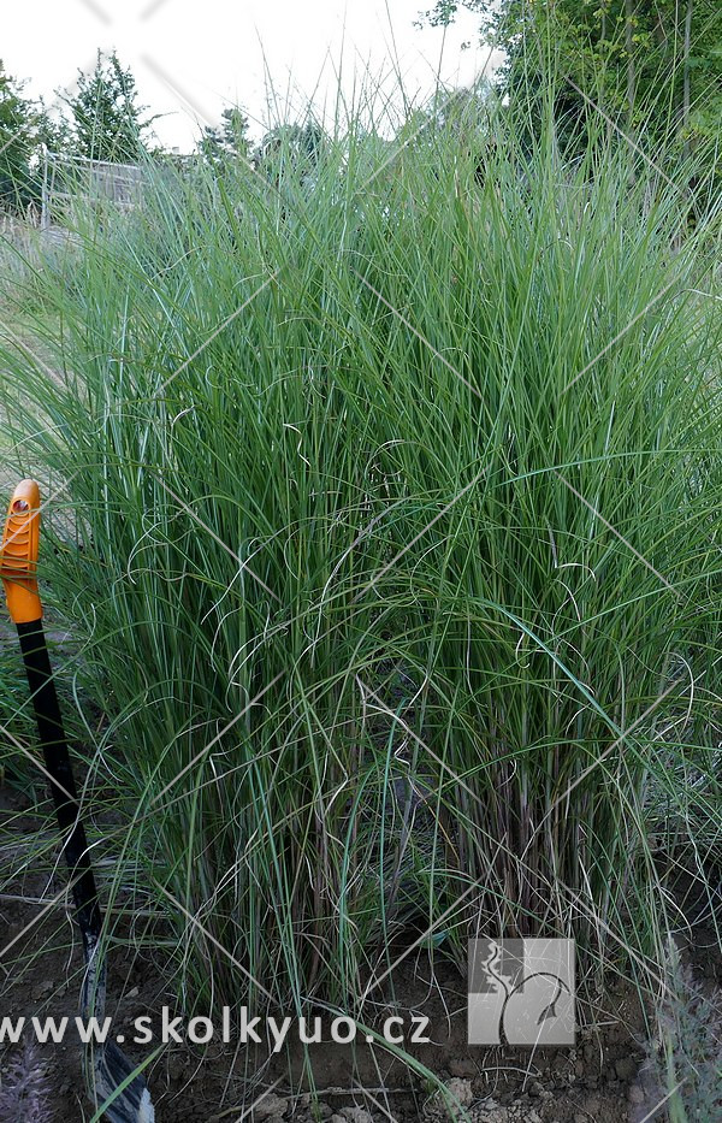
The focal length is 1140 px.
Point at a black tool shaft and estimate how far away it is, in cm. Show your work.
Position in the image: (60, 779)
Opposite edges: (29, 625), (94, 943)
Size in pixels = √((94 − 29)² + (943 − 625)²) = 325 px
True size ≈ 53.0 cm
Distance from the camera = focal length × true size / size in pixels = 1140 × 53.0 / 325 = 185.9 cm
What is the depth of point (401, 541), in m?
1.939
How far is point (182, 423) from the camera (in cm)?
190.4
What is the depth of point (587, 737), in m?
1.929
